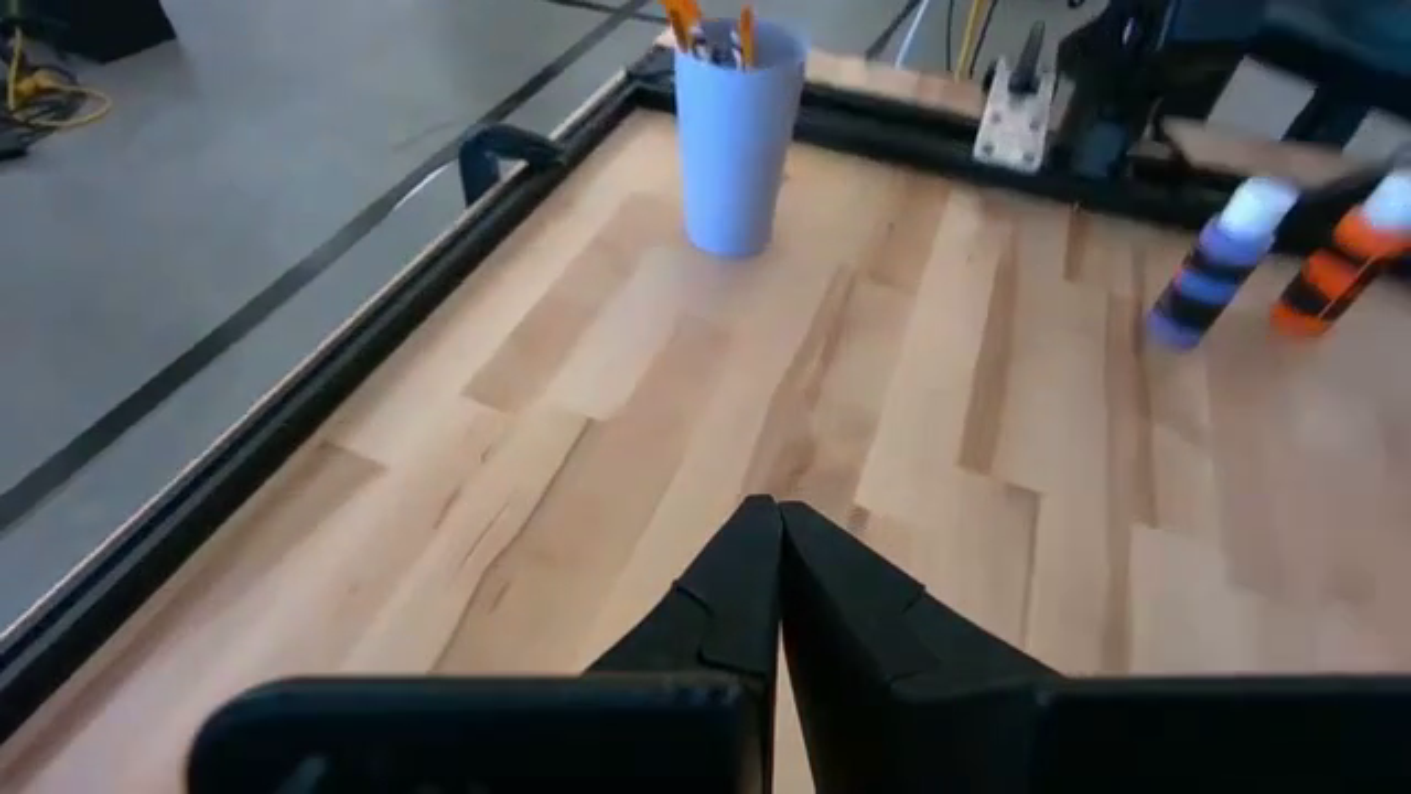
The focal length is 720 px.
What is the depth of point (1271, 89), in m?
0.73
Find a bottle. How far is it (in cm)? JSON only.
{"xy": [1237, 234], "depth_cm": 38.6}
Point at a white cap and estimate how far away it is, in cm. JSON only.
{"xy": [1266, 197], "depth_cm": 37.5}
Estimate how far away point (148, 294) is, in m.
1.68
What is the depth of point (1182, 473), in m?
0.37
